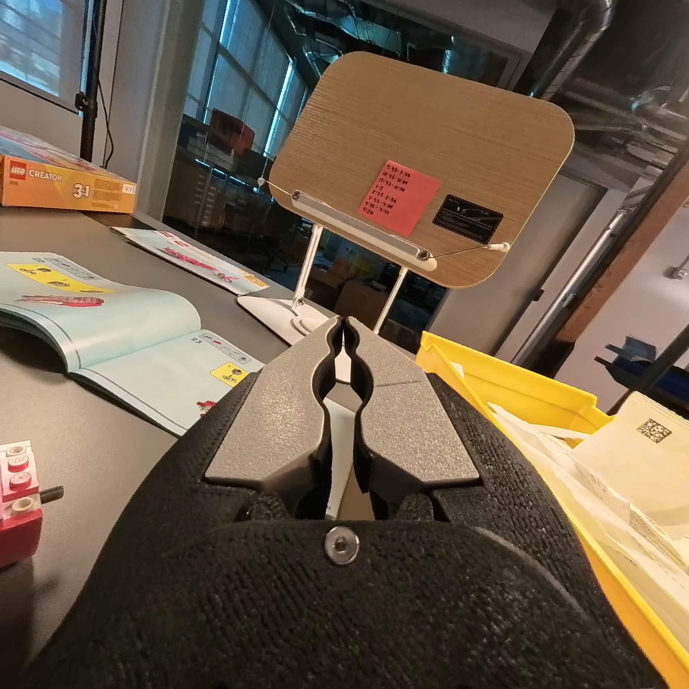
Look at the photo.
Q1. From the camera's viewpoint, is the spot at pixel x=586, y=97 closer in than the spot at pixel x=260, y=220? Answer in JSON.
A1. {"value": true}

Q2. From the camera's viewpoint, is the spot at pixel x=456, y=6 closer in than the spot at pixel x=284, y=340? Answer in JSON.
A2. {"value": false}

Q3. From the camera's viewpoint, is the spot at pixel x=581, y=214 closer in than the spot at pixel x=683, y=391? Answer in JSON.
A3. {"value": false}

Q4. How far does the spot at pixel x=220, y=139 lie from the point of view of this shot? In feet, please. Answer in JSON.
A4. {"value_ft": 11.1}

